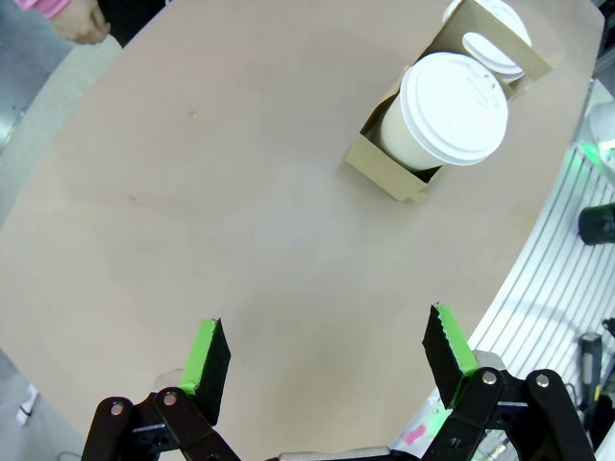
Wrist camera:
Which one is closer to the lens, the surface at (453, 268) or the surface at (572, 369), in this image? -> surface at (453, 268)
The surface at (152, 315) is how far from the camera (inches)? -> 14.9
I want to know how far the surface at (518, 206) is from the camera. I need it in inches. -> 16.0
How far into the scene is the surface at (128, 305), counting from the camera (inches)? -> 14.9
